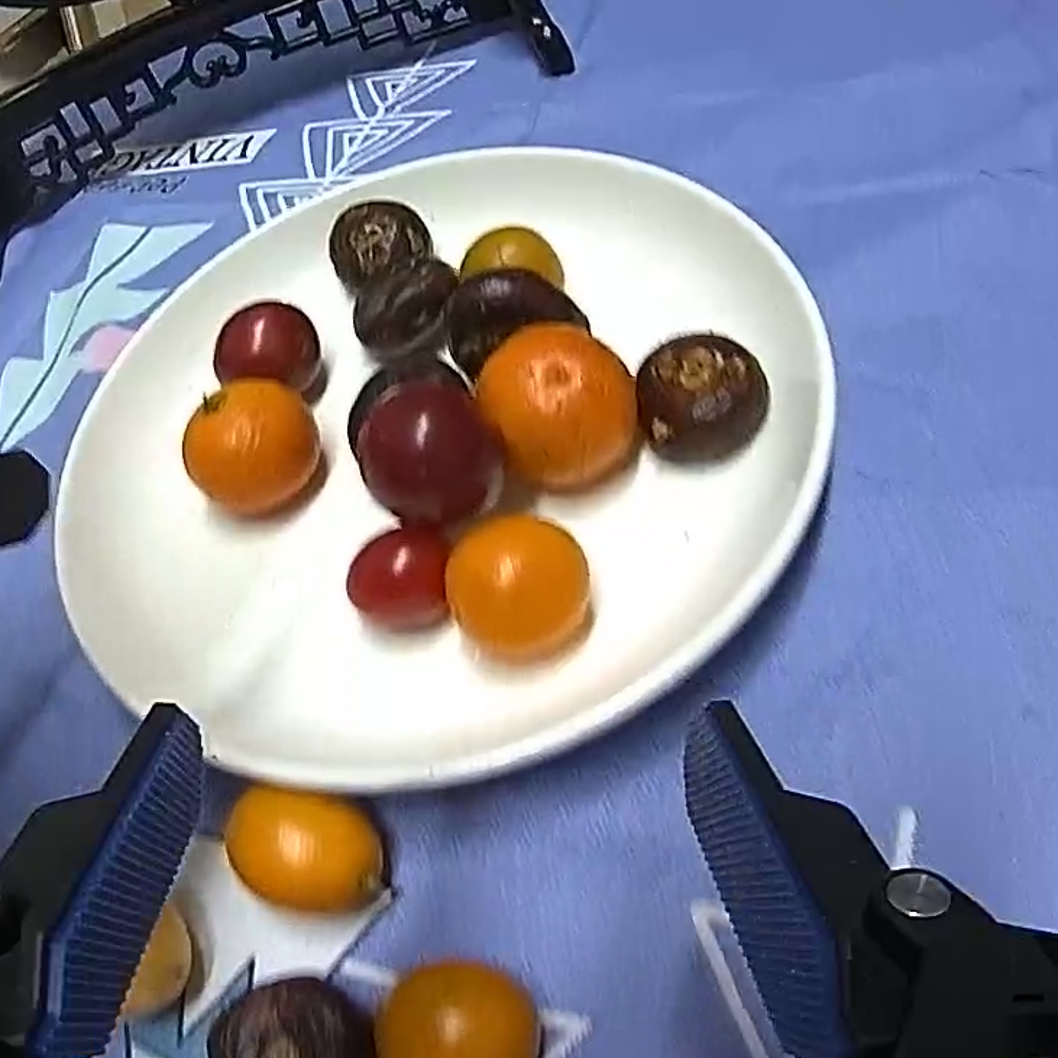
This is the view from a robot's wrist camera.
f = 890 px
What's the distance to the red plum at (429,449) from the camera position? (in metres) 0.225m.
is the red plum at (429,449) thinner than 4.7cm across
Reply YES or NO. YES.
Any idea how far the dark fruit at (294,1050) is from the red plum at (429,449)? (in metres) 0.152m.
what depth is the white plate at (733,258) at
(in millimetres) 280mm.
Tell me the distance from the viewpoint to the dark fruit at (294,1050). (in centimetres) 17.6cm.
